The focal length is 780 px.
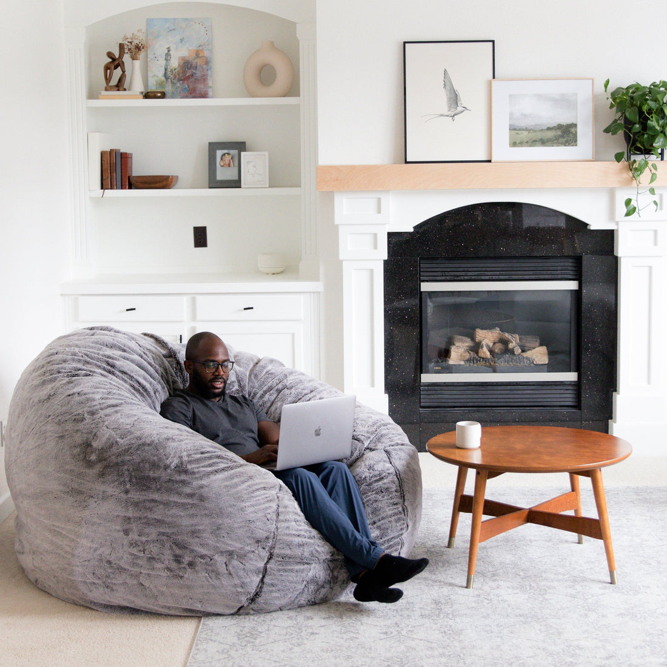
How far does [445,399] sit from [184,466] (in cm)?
215

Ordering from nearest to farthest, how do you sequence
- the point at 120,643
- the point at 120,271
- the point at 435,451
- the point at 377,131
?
the point at 120,643 < the point at 435,451 < the point at 377,131 < the point at 120,271

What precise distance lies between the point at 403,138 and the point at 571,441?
1932 millimetres

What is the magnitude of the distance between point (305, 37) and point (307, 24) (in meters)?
0.07

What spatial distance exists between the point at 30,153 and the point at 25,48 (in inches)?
18.6

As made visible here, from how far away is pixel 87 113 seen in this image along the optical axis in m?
4.47

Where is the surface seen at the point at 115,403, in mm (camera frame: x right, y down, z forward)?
(-671, 216, 2416)

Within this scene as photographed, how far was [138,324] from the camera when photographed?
4121 mm

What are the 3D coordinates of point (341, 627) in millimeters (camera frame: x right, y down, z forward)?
(21, 834, 2225)

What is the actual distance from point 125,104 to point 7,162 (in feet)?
3.85

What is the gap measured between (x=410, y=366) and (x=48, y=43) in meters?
2.48

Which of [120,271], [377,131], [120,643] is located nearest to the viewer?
[120,643]

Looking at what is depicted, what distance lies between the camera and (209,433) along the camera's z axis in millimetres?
2662

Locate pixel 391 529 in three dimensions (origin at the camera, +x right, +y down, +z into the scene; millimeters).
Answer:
(184, 621, 2494)

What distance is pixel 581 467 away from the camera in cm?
235

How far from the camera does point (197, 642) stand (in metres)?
2.15

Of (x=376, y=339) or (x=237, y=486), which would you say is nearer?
(x=237, y=486)

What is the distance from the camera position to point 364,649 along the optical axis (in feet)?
6.89

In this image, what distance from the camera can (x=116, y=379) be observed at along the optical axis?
8.55 feet

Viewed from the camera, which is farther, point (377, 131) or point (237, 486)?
point (377, 131)

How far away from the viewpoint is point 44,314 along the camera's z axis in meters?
3.83

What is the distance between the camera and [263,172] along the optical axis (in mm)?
4461

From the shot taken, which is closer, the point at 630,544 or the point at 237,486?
the point at 237,486
